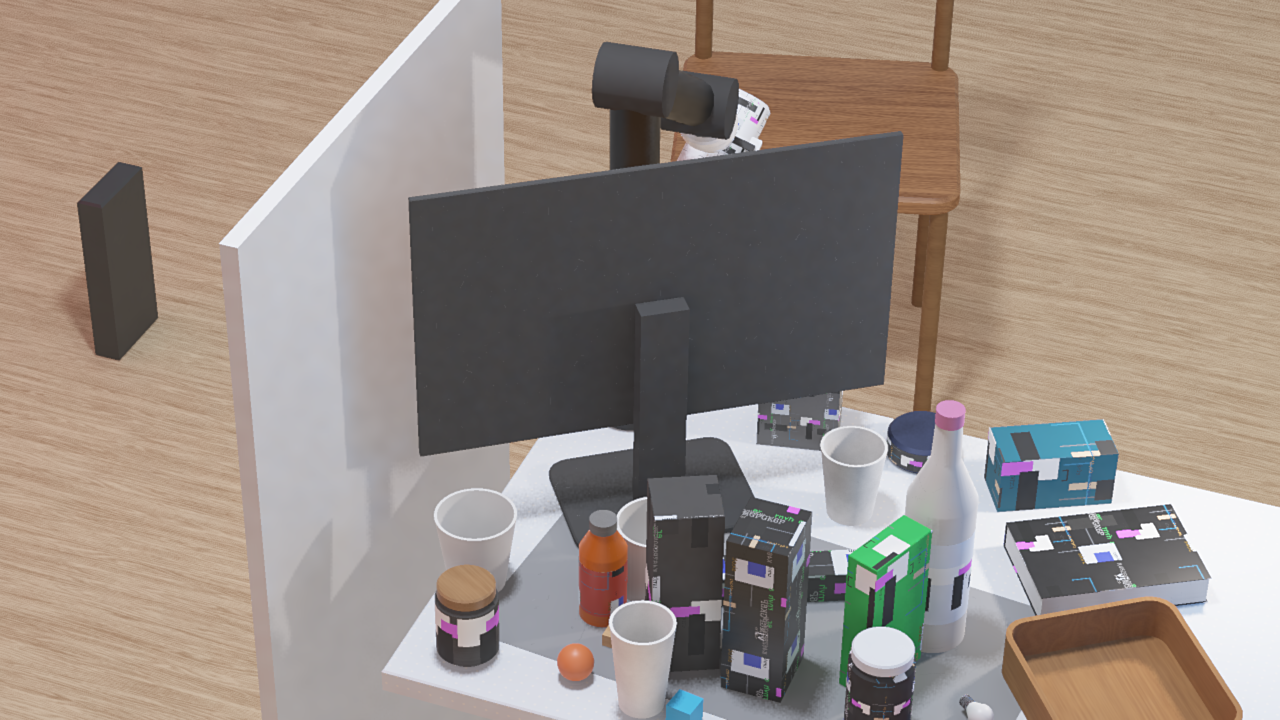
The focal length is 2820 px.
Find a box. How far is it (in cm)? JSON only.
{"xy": [1050, 465], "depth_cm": 321.3}
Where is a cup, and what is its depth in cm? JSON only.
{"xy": [477, 530], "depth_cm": 313.8}
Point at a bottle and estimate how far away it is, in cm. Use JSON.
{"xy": [602, 569], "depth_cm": 302.6}
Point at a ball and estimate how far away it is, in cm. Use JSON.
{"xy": [575, 662], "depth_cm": 297.8}
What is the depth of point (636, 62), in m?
3.098
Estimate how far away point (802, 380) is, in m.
3.213
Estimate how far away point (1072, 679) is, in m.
3.010
